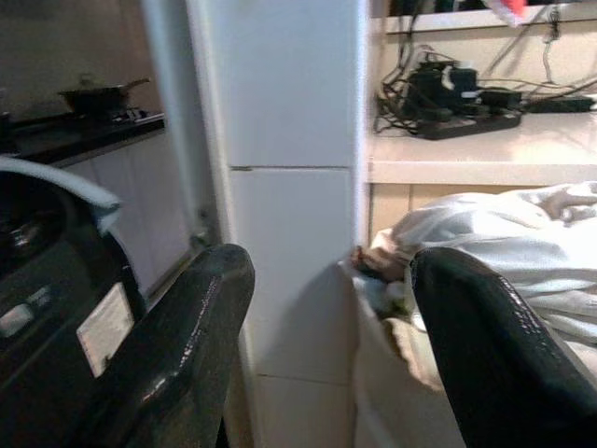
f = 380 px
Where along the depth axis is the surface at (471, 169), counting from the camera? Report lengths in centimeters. 58.2 cm.
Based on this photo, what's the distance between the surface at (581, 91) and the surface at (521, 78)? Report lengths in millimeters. 139 mm.
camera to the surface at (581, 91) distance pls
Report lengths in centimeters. 90.7 cm.
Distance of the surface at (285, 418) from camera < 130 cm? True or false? True.
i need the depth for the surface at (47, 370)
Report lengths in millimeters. 253 mm.
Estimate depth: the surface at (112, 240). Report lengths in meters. 0.333 m.
